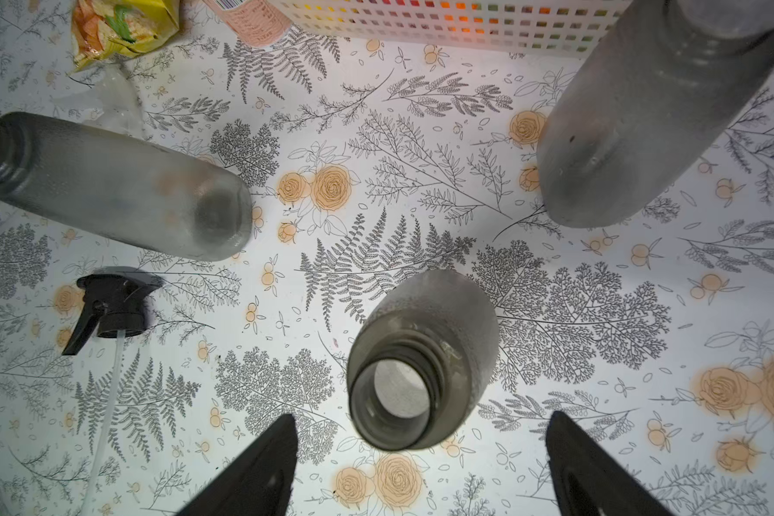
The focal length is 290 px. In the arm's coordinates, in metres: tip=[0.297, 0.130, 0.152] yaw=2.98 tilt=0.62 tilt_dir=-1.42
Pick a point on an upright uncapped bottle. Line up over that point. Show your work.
Upright uncapped bottle: at (423, 370)
Going straight down, the gripper lands at: (421, 429)
Offset right in the image ≈ 0.003 m
Offset up in the image ≈ 0.020 m
Image right, in the arm's axes = (cos(yaw), sin(yaw)) = (cos(2.98), sin(2.98)) = (-0.987, 0.161)
Image up, in the arm's axes = (-sin(yaw), cos(yaw)) = (-0.161, -0.987)
Move = offset right * image right + offset up * image up = 0.003 * (-0.987, 0.161) + 0.020 * (-0.161, -0.987) = (-0.006, -0.019) m
New position = tip + move = (0.297, 0.130) + (-0.006, -0.019) = (0.291, 0.111) m
Distance to move = sqrt((-0.006)^2 + (-0.019)^2) = 0.01992 m
Lined up already (within 0.02 m)? 0.01992 < 0.02, so yes
